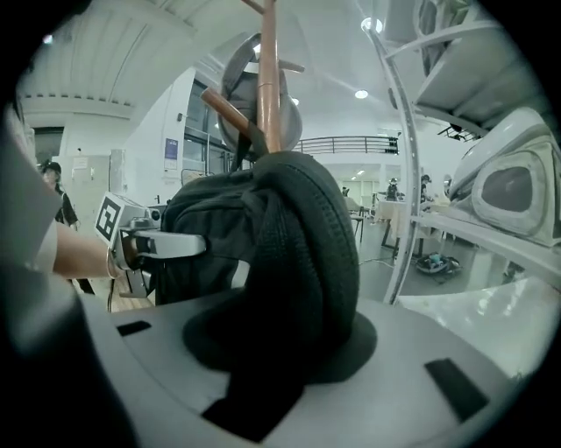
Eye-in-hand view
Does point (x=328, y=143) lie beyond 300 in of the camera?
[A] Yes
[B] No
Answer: B
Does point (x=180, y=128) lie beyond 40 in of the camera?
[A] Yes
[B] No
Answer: A
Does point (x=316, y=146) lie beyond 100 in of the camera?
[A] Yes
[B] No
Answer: A
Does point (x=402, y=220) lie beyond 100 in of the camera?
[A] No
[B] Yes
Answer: A
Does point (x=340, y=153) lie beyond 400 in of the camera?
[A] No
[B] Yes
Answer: A
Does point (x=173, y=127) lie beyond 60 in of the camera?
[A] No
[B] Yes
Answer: B
